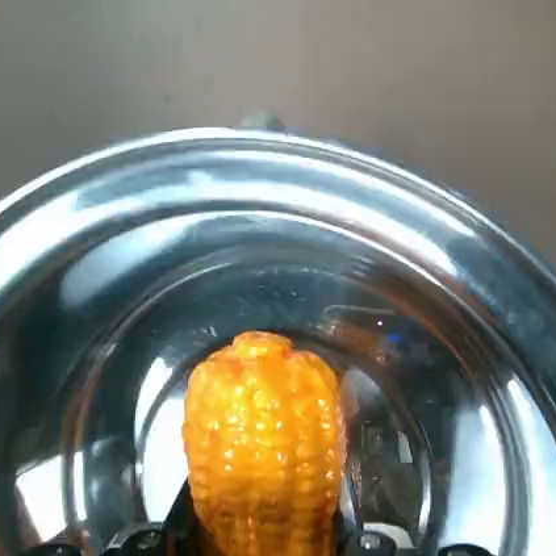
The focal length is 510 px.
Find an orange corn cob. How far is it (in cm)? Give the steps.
Position in the image: (264, 434)
Opposite edges: (189, 481), (339, 481)
Size in pixels = 339 - 189 = 150 px
Actual size ≈ 3.5 cm
Depth = focal length × actual size / size in pixels = 510 × 3.5 / 150 = 11.9 cm
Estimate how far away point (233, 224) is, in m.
0.159
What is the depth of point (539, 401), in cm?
14.9
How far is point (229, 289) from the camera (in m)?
0.181
